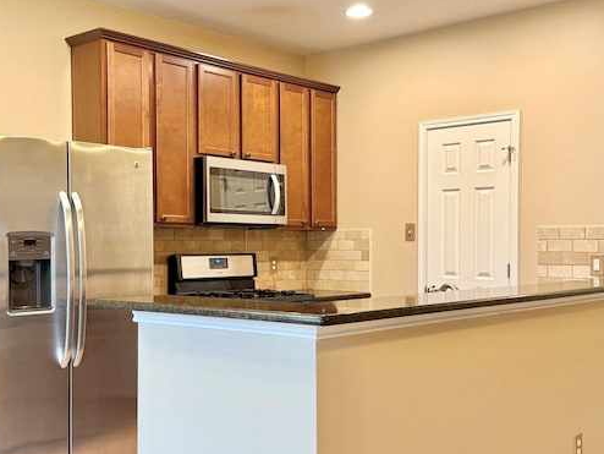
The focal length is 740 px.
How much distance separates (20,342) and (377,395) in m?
1.75

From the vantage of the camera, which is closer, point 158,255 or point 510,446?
point 510,446

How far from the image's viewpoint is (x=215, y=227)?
455cm

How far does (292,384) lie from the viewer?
6.56 feet

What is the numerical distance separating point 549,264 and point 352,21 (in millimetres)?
1905

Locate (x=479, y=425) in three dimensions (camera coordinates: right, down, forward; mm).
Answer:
(608, 677, 2527)

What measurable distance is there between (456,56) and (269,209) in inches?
60.7

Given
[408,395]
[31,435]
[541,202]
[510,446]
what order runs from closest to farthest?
[408,395] → [510,446] → [31,435] → [541,202]

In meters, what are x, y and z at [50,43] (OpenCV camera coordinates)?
(-1.36, -0.99, 3.99)

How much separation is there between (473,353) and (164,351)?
103 centimetres

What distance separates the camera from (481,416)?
253 cm

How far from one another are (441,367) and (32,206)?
1.90 meters

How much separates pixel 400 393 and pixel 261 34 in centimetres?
335

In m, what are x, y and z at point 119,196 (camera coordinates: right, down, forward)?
(-0.87, -0.15, 3.52)

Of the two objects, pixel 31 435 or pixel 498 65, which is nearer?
pixel 31 435

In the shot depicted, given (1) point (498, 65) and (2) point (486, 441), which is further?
(1) point (498, 65)

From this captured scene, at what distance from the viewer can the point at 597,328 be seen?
10.8ft

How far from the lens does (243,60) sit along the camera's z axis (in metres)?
5.12

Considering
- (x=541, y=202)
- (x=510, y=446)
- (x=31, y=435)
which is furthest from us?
(x=541, y=202)

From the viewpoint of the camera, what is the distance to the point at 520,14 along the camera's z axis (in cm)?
450

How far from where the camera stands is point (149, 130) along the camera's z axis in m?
4.13

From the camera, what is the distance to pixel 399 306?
215 cm

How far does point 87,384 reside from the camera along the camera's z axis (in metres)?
3.36
